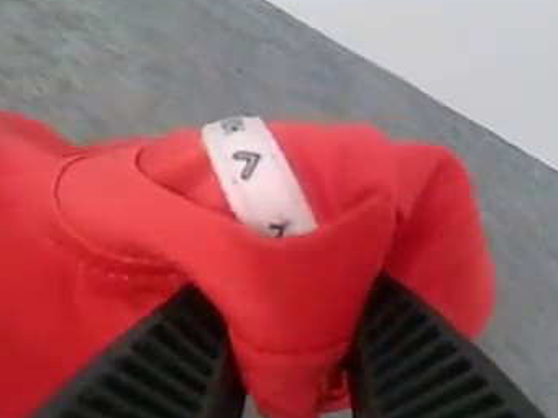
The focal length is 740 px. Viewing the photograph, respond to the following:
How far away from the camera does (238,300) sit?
4.47 inches

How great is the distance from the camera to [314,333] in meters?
0.114

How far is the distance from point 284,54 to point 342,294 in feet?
1.129

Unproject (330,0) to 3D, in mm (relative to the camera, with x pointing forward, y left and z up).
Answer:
(441, -31, 127)

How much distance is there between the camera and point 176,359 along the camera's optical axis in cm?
10.4

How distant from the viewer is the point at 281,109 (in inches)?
16.87

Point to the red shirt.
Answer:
(43, 245)

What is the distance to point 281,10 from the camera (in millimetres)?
453

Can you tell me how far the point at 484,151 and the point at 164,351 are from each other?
1.313 ft

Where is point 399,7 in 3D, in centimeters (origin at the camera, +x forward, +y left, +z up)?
(42.8, -7.1, 12.0)

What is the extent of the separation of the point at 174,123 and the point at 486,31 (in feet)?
0.618

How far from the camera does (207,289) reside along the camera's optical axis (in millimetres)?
117

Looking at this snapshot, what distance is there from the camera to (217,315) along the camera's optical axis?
117mm

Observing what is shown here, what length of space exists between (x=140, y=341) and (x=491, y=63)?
380 millimetres

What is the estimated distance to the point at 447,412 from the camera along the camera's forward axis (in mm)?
93

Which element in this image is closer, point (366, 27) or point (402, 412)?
point (402, 412)
